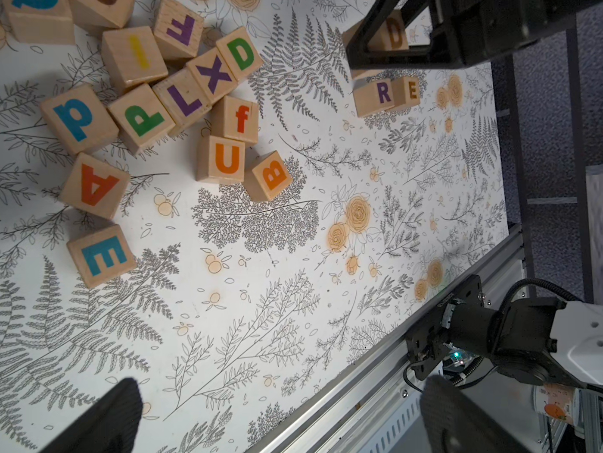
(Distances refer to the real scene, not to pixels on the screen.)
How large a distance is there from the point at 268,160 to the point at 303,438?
26.9cm

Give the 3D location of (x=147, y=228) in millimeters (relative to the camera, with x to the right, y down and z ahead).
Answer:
(-116, 1, 208)

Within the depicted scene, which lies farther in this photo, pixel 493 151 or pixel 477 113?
pixel 493 151

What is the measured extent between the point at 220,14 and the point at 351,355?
0.35 metres

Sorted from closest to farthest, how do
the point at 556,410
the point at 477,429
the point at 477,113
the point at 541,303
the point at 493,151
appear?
the point at 477,429, the point at 541,303, the point at 477,113, the point at 493,151, the point at 556,410

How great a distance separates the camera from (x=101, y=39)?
185 millimetres

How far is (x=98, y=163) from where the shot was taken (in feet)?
0.54

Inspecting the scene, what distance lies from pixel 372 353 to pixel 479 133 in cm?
40.0

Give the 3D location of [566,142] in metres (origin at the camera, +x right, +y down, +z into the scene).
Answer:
(0.464, -0.139, 0.553)

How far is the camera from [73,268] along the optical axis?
181mm

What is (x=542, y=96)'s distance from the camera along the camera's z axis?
55.6cm

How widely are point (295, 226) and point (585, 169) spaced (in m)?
0.56

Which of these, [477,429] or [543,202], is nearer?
[477,429]

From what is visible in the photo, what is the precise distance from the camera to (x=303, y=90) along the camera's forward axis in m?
0.29

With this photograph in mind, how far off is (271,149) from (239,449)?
0.844 feet

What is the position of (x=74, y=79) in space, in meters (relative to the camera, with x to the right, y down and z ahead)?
(-0.150, -0.091, 0.179)

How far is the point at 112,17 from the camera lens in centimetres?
16.7

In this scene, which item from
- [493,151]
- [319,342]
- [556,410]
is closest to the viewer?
[319,342]

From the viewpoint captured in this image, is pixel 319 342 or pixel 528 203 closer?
pixel 319 342

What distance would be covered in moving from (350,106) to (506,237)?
454 mm

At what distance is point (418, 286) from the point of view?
423 mm

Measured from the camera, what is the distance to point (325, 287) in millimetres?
318

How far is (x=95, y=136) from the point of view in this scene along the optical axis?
163mm
